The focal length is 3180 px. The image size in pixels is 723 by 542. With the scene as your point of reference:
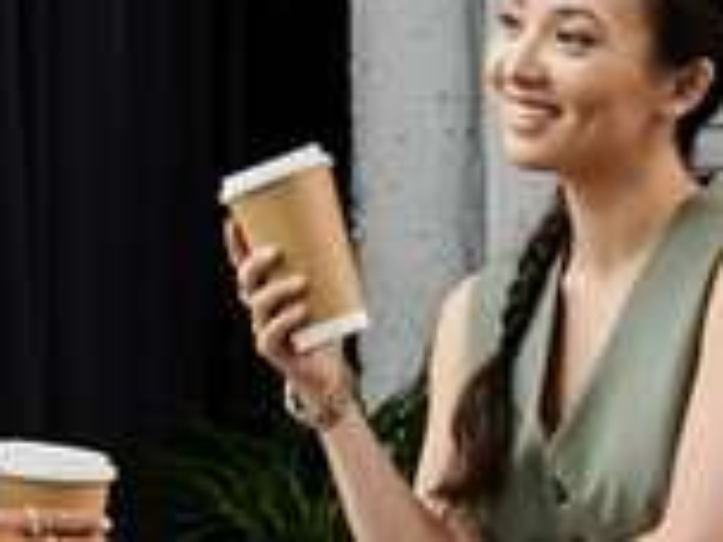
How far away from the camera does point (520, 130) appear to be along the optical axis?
1913 mm

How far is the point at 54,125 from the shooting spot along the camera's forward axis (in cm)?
346

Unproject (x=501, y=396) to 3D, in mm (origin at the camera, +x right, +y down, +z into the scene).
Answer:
(88, 79, 1995)

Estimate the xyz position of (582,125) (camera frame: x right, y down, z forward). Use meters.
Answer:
(0.13, -0.09, 1.91)

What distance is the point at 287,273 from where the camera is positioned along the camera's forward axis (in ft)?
5.80

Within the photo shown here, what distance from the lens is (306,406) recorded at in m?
1.85

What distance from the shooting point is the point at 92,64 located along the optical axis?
351 centimetres

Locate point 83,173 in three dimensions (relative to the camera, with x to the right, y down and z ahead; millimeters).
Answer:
(-298, -105, 3508)

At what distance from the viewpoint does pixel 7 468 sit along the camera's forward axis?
1.70m

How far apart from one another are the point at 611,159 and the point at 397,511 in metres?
0.25

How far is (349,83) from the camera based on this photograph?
4.05m

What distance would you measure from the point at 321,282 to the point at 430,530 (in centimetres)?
24

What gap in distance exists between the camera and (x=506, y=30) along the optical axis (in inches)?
76.3

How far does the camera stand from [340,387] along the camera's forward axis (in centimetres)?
186
